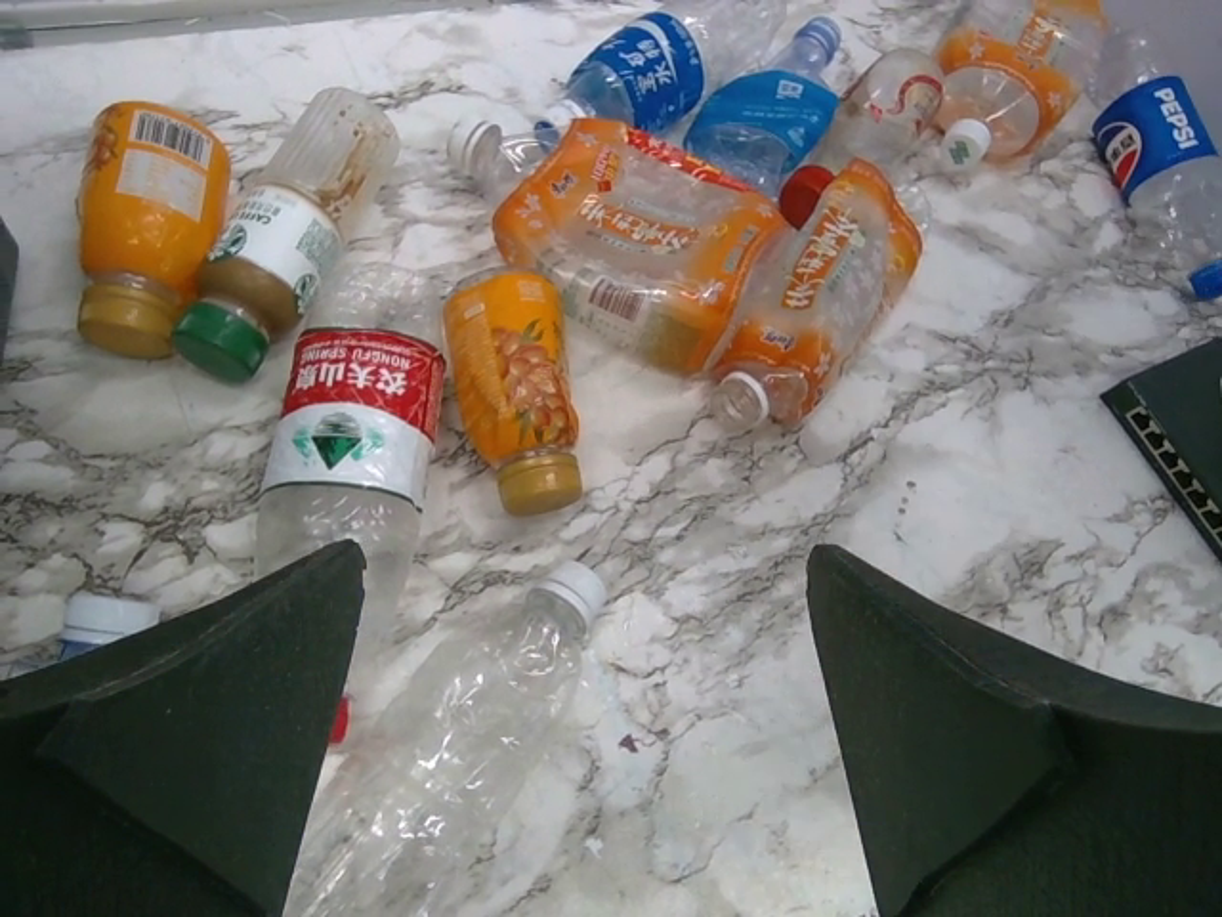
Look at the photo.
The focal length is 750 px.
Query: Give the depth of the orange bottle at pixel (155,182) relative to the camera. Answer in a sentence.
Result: The z-distance from the camera to the orange bottle at pixel (155,182) is 353 mm.
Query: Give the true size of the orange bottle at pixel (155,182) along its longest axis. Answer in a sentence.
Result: The actual length of the orange bottle at pixel (155,182) is close to 124 mm.
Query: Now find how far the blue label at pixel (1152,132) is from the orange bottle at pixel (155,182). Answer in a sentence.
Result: In the real scene, the orange bottle at pixel (155,182) and the blue label at pixel (1152,132) are separated by 669 mm, point to point.
